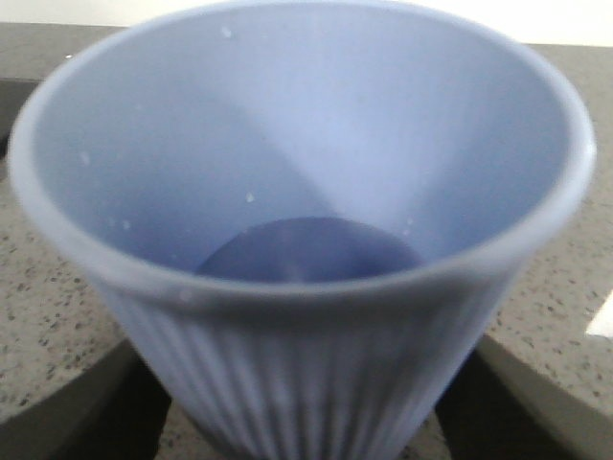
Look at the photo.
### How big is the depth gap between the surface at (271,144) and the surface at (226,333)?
about 6.5 centimeters

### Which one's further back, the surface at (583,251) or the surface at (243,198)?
the surface at (583,251)

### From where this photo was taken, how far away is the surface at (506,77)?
about 8.2 centimeters

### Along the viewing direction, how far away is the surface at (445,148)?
about 9.9 centimeters

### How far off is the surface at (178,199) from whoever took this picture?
about 10.9 centimeters

